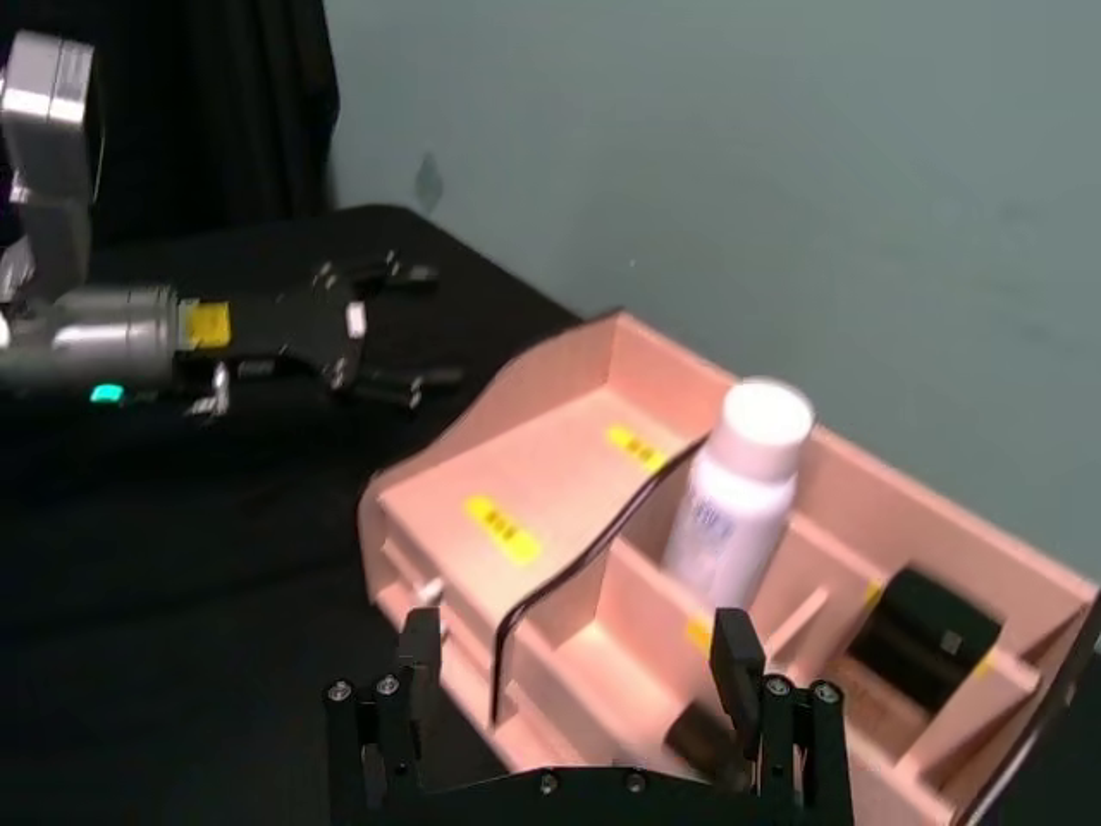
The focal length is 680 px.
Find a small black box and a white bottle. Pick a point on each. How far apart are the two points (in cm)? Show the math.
Small black box: pixel (919, 634), depth ~ 24.1 cm
White bottle: pixel (735, 493), depth ~ 26.5 cm
Gap in the image plane ~ 7.7 cm
Depth gap = 26.5 - 24.1 = 2.4 cm
Distance = sqrt(gap in the image plane**2 + depth gap**2) = sqrt(7.7**2 + 2.4**2) = 8.1 cm
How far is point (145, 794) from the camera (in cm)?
30.5
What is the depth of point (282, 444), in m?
0.500
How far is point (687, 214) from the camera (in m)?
0.556
